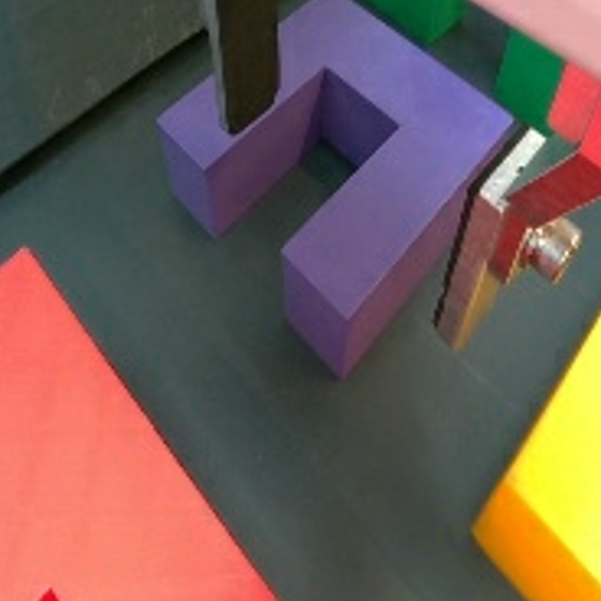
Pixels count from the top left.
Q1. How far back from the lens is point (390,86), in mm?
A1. 206

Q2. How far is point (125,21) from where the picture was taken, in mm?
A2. 241

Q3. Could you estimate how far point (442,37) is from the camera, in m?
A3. 0.270

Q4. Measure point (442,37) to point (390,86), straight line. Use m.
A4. 0.085

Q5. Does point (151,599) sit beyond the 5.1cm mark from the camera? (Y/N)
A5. Y

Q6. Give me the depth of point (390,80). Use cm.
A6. 20.8

